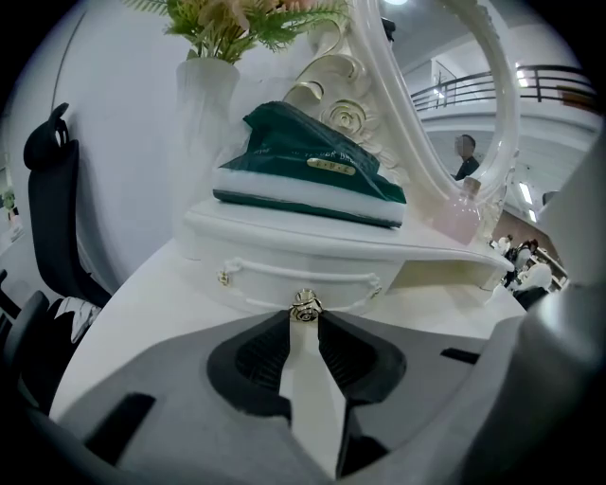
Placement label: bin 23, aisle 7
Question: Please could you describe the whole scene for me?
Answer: A gripper is pointed at the drawer of an ornate white dressing table, which has a dark green package and a pinkish bottle on top. A white vase with flowers and greenery stands behind, next to a mirror that reflects a person and a railing. A black office chair is on the left, and more people can be seen in the background on the right.

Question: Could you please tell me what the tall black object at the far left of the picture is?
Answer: A black office chair

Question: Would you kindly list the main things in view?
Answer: I can see a white dressing table with a drawer and a mirror, a dark green plastic-wrapped package, a vase of flowers, a pink bottle, a black chair and a gripper.

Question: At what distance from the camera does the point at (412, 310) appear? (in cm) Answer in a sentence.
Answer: The camera sees the point at (412, 310) at a depth of 16.2 centimeters.

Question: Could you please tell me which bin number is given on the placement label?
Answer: The placement label gives bin 23.

